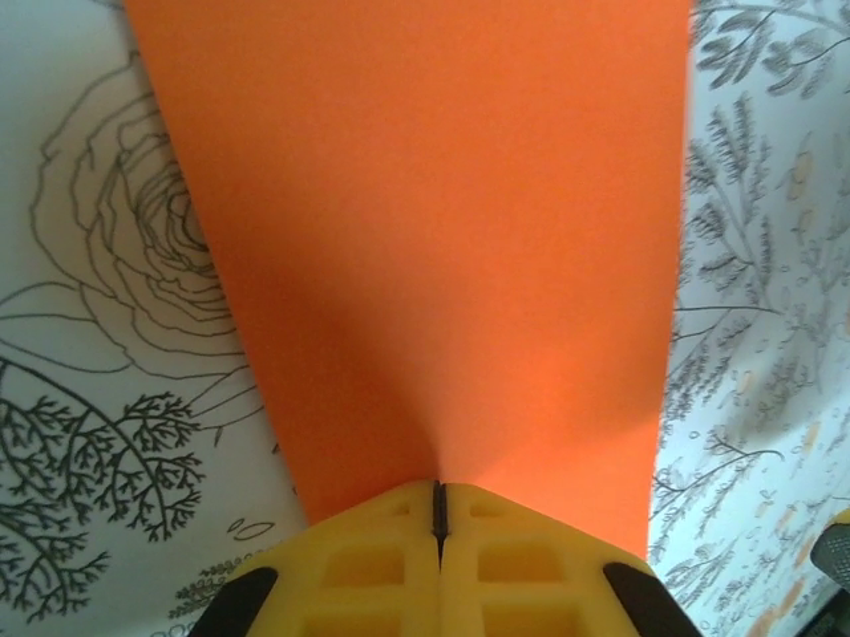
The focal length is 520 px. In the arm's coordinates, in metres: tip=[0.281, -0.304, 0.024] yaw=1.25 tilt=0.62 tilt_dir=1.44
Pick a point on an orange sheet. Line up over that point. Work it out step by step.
Orange sheet: pixel (434, 182)
Spot straight below the gripper: (414, 485)
Gap right in the image ~ 0.004 m
Gap up in the image ~ 0.056 m
Image right, in the arm's axes = (cos(yaw), sin(yaw)) = (cos(1.25), sin(1.25)) = (0.315, 0.949)
Image up, in the arm's axes = (-sin(yaw), cos(yaw)) = (-0.949, 0.315)
Move = gap right * image right + gap up * image up = 0.004 * (0.315, 0.949) + 0.056 * (-0.949, 0.315) = (-0.052, 0.021) m
Target = tip + move = (0.281, -0.304) + (-0.052, 0.021) = (0.229, -0.283) m
Length of the move = sqrt((-0.052)**2 + 0.021**2) = 0.056 m
Lined up before moving (within 0.02 m)? 0.056 >= 0.02, so no
